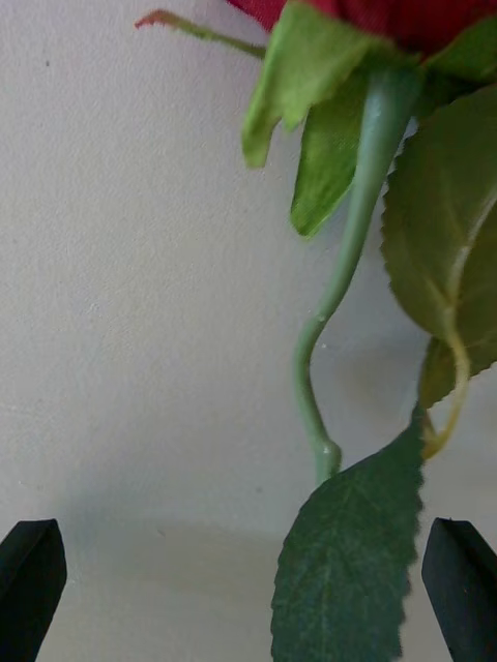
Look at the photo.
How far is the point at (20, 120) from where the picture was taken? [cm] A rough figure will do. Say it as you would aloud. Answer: nine centimetres
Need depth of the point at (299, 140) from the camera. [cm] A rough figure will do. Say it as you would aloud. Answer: ten centimetres
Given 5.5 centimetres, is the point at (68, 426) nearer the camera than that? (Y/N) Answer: N
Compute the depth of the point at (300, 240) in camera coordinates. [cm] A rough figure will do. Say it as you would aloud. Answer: ten centimetres
